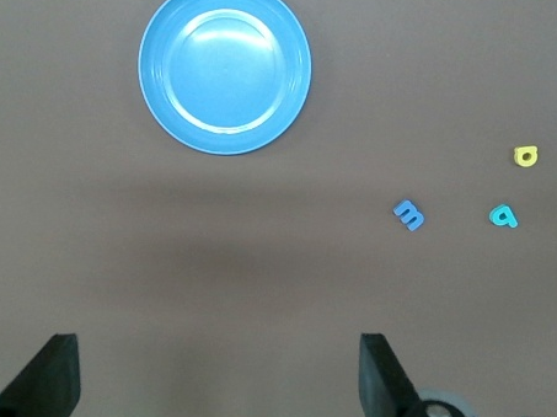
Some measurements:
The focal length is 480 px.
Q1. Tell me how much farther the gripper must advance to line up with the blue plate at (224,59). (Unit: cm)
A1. ~40.9 centimetres.

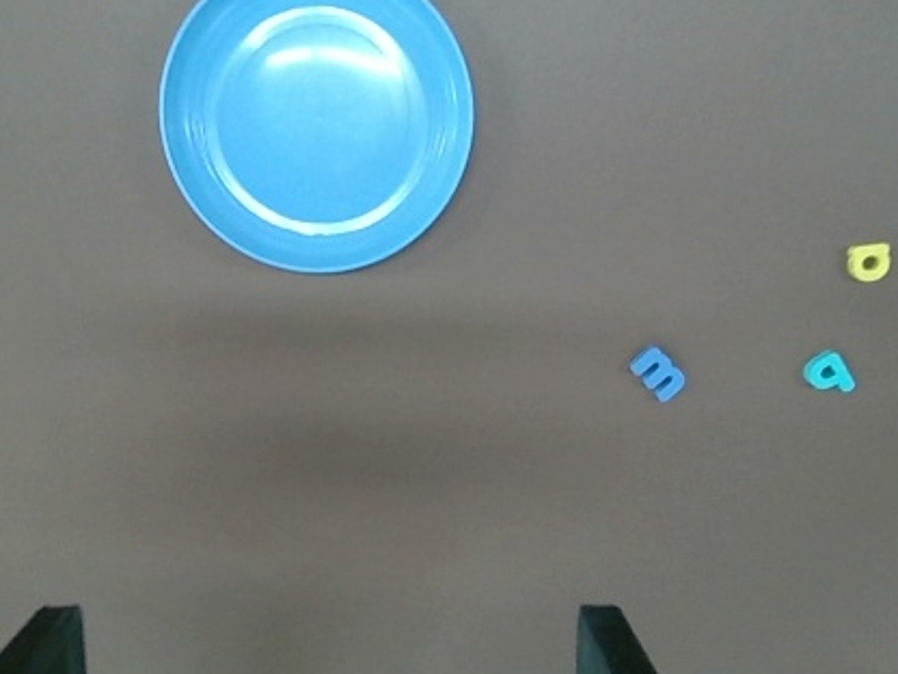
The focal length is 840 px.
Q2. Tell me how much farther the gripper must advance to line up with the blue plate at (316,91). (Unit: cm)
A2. ~38.9 centimetres.

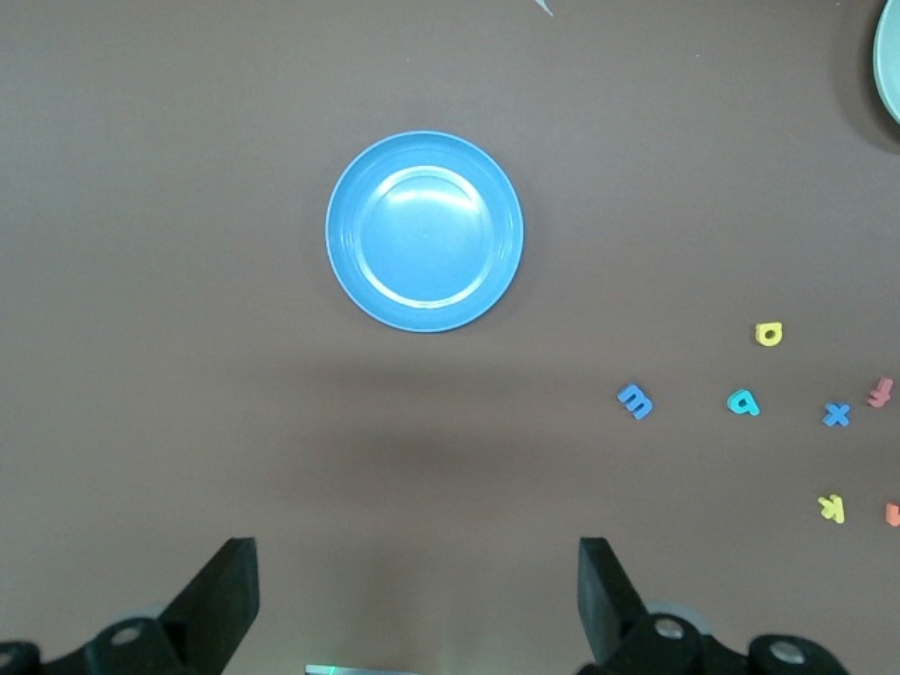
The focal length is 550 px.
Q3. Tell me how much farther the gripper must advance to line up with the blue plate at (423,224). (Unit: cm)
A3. ~40.8 centimetres.

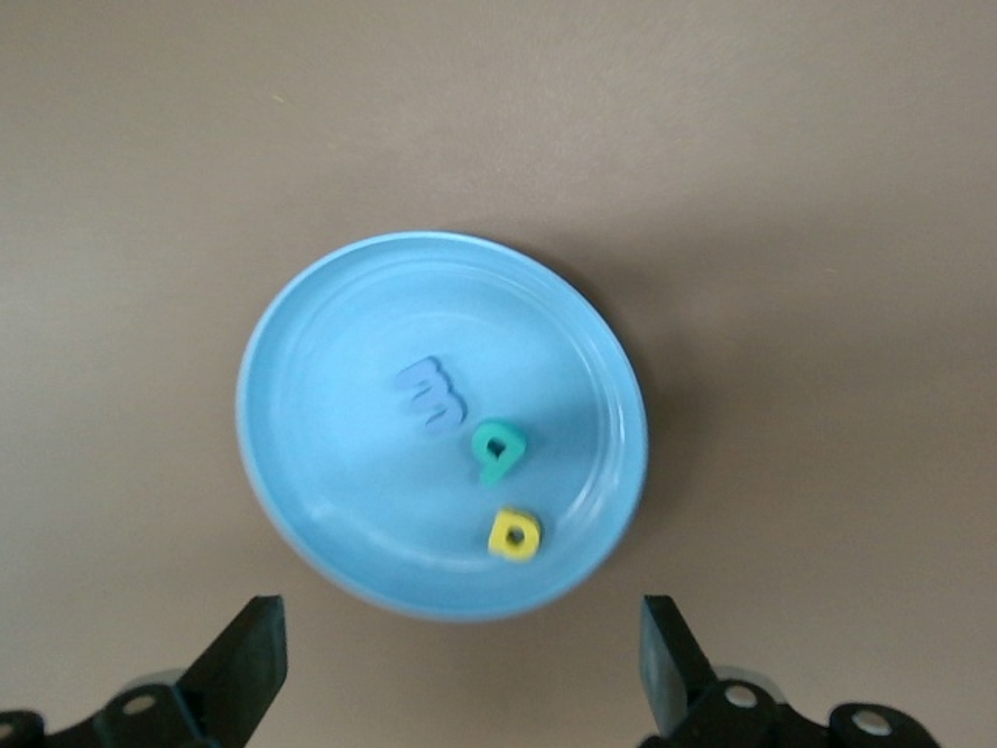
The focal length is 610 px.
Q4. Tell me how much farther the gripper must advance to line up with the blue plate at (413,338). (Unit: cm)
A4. ~13.3 centimetres.

